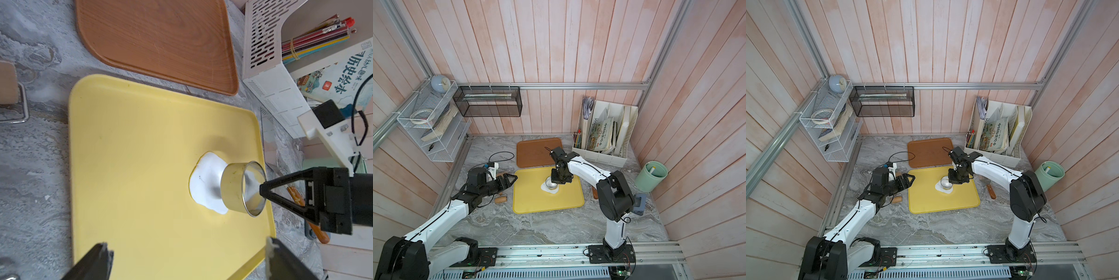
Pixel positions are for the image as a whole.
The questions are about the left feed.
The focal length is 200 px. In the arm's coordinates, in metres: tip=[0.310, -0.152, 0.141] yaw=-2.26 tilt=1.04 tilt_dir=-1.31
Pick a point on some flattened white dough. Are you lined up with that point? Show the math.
Flattened white dough: pixel (204, 181)
Going straight down, the gripper lands at: (92, 228)
Gap right in the picture ≈ 0.155 m
Gap up in the picture ≈ 0.048 m
Picture right, in the arm's axes = (cos(yaw), sin(yaw)) = (cos(-2.26), sin(-2.26)) = (-0.636, -0.772)
Picture up, in the arm's axes = (-sin(yaw), cos(yaw)) = (0.772, -0.636)
Move = gap right × picture right + gap up × picture up = 0.155 × (-0.636, -0.772) + 0.048 × (0.772, -0.636) = (-0.062, -0.150) m
Goal = tip + move = (0.310, -0.152) + (-0.062, -0.150) = (0.248, -0.302) m
Distance to move = √((-0.062)² + (-0.150)²) = 0.162 m
Lined up (within 0.02 m)? 0.162 ≥ 0.02, so no
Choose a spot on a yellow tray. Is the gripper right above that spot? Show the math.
Yellow tray: pixel (142, 145)
Going straight down, the gripper lands at: (92, 228)
Gap right in the picture ≈ 0.046 m
Gap up in the picture ≈ 0.081 m
Picture right, in the arm's axes = (cos(yaw), sin(yaw)) = (cos(-2.26), sin(-2.26)) = (-0.636, -0.772)
Picture up, in the arm's axes = (-sin(yaw), cos(yaw)) = (0.772, -0.636)
Move = gap right × picture right + gap up × picture up = 0.046 × (-0.636, -0.772) + 0.081 × (0.772, -0.636) = (0.033, -0.087) m
Goal = tip + move = (0.310, -0.152) + (0.033, -0.087) = (0.343, -0.239) m
Distance to move = √(0.033² + (-0.087)²) = 0.093 m
Lined up (within 0.02 m)? 0.093 ≥ 0.02, so no
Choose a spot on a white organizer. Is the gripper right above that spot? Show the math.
White organizer: pixel (270, 47)
Going straight down, the gripper lands at: (92, 228)
Gap right in the picture ≈ 0.301 m
Gap up in the picture ≈ 0.317 m
Picture right, in the arm's axes = (cos(yaw), sin(yaw)) = (cos(-2.26), sin(-2.26)) = (-0.636, -0.772)
Picture up, in the arm's axes = (-sin(yaw), cos(yaw)) = (0.772, -0.636)
Move = gap right × picture right + gap up × picture up = 0.301 × (-0.636, -0.772) + 0.317 × (0.772, -0.636) = (0.053, -0.434) m
Goal = tip + move = (0.310, -0.152) + (0.053, -0.434) = (0.363, -0.586) m
Distance to move = √(0.053² + (-0.434)²) = 0.437 m
Lined up (within 0.02 m)? 0.437 ≥ 0.02, so no
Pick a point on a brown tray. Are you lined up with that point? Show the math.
Brown tray: pixel (154, 16)
Going straight down, the gripper lands at: (92, 228)
Gap right in the picture ≈ 0.048 m
Gap up in the picture ≈ 0.256 m
Picture right, in the arm's axes = (cos(yaw), sin(yaw)) = (cos(-2.26), sin(-2.26)) = (-0.636, -0.772)
Picture up, in the arm's axes = (-sin(yaw), cos(yaw)) = (0.772, -0.636)
Move = gap right × picture right + gap up × picture up = 0.048 × (-0.636, -0.772) + 0.256 × (0.772, -0.636) = (0.167, -0.200) m
Goal = tip + move = (0.310, -0.152) + (0.167, -0.200) = (0.477, -0.352) m
Distance to move = √(0.167² + (-0.200)²) = 0.261 m
Lined up (within 0.02 m)? 0.261 ≥ 0.02, so no
